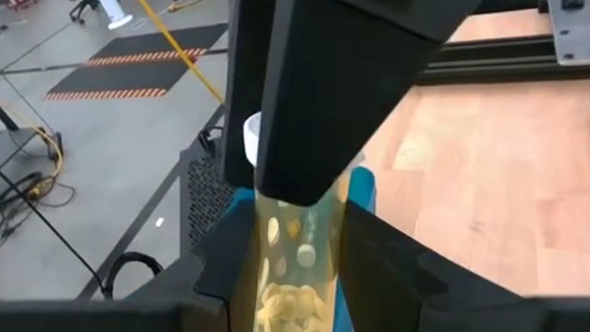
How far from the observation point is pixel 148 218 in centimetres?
177.6

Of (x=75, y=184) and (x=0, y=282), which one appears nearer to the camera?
(x=0, y=282)

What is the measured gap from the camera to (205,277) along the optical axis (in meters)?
0.07

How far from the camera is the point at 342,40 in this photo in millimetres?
65

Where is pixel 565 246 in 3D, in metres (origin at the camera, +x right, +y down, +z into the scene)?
(0.213, 0.063, 0.337)

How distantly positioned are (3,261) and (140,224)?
74.3 cm

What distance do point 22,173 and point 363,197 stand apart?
2638mm

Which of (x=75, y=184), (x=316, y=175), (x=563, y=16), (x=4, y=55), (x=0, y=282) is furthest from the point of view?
(x=4, y=55)

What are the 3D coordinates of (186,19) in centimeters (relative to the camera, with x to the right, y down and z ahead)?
(-100.0, -135.4, 358.8)

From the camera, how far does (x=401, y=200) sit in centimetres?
41.2

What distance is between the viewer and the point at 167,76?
9.202ft

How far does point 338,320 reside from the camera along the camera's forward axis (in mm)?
288

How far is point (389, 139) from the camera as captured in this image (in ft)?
1.58

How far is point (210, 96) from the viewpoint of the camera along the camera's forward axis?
7.937 feet

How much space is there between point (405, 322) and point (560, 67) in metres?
0.50

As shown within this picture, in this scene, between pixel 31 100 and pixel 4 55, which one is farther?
pixel 4 55

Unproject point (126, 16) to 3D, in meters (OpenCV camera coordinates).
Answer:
(-1.774, -1.564, 4.014)

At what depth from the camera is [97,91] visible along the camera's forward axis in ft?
9.74

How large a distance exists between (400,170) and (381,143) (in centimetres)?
5.1

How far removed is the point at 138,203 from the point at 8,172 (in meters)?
1.19

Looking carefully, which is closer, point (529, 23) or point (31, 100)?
point (529, 23)

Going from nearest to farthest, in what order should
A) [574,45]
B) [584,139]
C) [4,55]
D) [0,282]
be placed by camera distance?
[584,139] → [574,45] → [0,282] → [4,55]

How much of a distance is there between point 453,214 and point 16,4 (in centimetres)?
651.1
